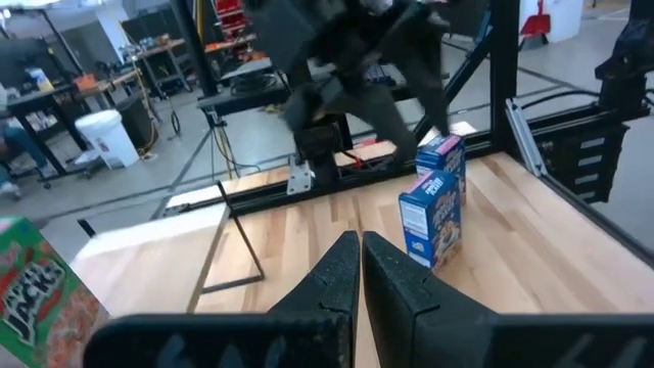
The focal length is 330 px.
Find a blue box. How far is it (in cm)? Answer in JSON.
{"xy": [430, 202], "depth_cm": 38.8}
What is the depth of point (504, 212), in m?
0.513
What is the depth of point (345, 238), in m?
0.098
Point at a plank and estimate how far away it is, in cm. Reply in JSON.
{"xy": [141, 264], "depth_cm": 37.1}
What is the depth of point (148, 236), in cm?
42.0
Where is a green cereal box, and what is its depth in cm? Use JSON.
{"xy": [53, 313], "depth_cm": 25.9}
